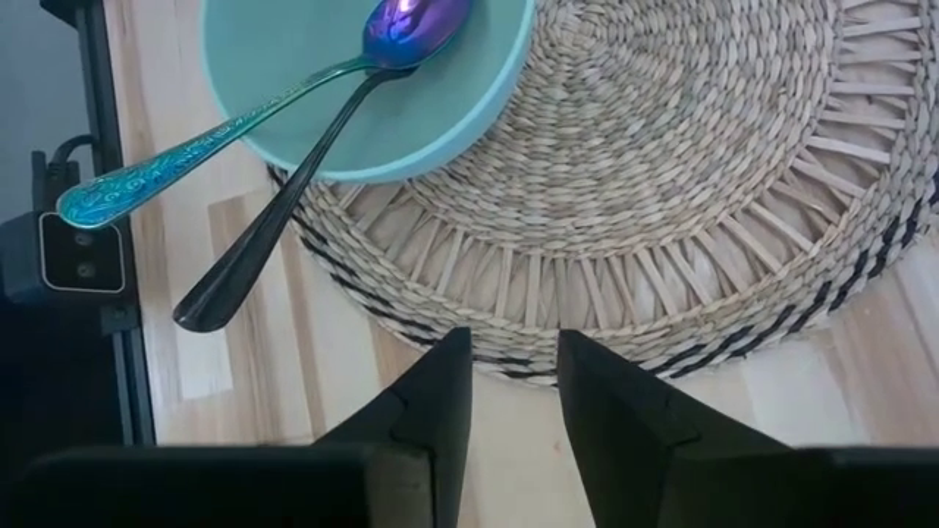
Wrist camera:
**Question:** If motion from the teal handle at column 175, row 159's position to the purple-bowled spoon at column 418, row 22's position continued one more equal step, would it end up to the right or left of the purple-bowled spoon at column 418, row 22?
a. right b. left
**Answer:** a

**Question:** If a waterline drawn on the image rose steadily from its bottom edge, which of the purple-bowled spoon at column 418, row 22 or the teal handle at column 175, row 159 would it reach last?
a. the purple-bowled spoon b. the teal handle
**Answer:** a

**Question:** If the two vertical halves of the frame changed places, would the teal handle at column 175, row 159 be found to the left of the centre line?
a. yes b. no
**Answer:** b

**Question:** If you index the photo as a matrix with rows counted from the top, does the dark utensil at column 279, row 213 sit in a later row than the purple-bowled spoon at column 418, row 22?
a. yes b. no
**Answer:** a

